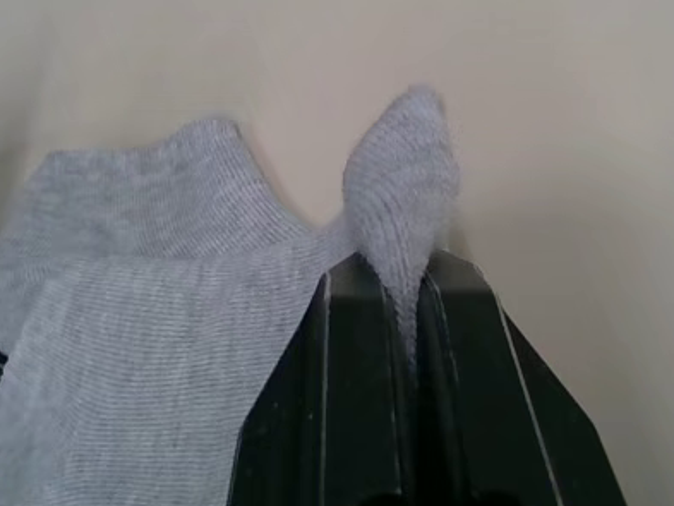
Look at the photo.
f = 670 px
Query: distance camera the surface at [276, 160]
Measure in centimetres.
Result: 18.3 centimetres
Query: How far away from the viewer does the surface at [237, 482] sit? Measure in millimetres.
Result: 65 millimetres
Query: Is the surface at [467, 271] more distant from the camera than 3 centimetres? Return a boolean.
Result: True
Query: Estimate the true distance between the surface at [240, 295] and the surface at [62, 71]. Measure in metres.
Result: 0.195 metres
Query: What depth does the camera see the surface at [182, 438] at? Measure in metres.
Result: 0.132 metres
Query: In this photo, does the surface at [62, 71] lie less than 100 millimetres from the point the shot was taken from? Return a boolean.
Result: False
